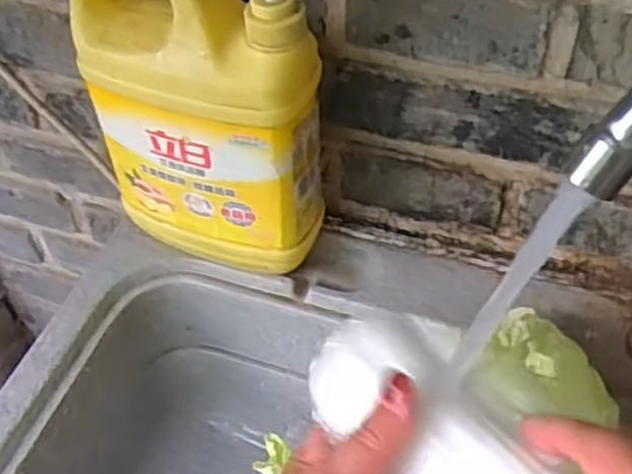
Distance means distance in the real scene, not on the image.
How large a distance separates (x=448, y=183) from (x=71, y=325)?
279mm

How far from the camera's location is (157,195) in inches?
19.82

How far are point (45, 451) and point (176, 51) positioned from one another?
0.890 feet

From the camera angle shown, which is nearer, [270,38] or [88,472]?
[270,38]

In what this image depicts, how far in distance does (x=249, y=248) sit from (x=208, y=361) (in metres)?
0.17

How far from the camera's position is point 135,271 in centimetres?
55.4

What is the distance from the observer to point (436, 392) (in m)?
0.34

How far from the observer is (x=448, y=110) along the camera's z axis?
466 millimetres

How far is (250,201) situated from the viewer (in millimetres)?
474

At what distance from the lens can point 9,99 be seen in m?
0.61

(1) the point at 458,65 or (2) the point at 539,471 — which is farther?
(1) the point at 458,65

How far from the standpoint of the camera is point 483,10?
0.41m

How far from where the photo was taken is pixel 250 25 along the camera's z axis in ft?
1.32

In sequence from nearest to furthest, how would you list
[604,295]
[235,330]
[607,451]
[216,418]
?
[607,451]
[604,295]
[235,330]
[216,418]

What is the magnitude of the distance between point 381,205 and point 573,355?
0.17m

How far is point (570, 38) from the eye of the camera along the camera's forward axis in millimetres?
409

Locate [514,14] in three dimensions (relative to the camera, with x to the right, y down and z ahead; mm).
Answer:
(107, -120, 405)

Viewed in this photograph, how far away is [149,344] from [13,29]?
0.26m

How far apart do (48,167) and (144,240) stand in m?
0.16

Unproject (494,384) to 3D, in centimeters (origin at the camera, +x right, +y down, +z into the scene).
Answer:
(8.2, 6.8, 34.4)

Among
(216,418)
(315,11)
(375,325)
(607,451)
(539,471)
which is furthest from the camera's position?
(216,418)

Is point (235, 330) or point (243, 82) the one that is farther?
point (235, 330)

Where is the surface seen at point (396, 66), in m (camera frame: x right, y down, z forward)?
(0.049, -0.104, 0.458)
